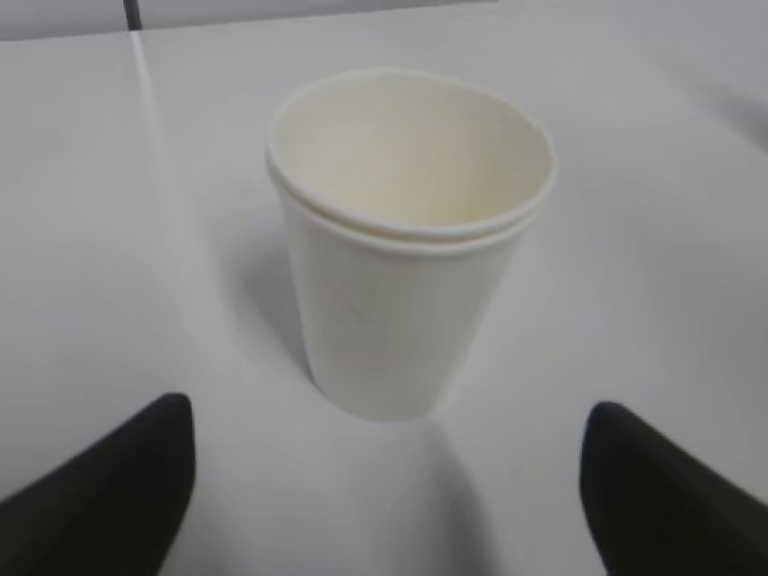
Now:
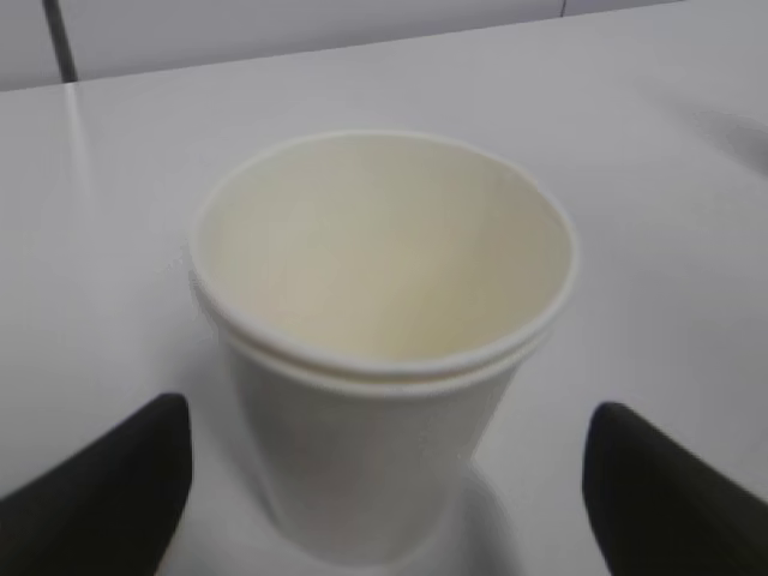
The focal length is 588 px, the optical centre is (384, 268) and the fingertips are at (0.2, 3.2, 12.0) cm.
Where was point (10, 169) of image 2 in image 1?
[88, 100]
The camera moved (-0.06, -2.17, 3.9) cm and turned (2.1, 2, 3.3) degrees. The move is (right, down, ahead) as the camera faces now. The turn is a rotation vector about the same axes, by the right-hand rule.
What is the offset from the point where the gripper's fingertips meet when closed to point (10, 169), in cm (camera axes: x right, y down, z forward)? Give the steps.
Same point in image 1: (88, 100)
Lens distortion: small
With the camera's turn undone = (88, 100) rotated by (-2.1, -2, -3.3) degrees = (56, 138)
Parallax in x = 56 - 10 = 46 px
Pixels from centre = 56 - 384 = -328 px
Depth = (focal length · move right - pixels from centre · move ahead) / parallax = (588 · (-0.06) - (-328) · 3.9) / 46 = (-35.28 - (-1279.2)) / 46 = 1243.92 / 46 = 27.0 cm
Right of the camera ≈ -17.0 cm
Down from the camera ≈ -4.5 cm
Offset = (right, down, depth) - fingertips = (-17.0, -4.5, 27.0) - (0.2, 3.2, 12.0) = (-17.2, -7.7, 15.0) cm
Between the fingers? no
